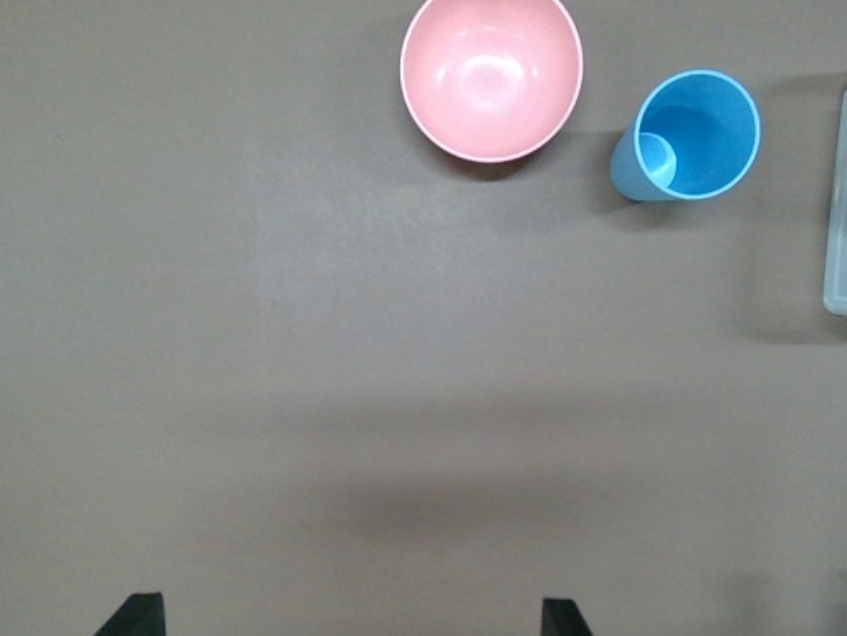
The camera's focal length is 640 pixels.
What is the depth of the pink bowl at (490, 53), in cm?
49.1
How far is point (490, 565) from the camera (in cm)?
57.9
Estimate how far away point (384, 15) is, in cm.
52.4
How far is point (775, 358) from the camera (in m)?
0.550
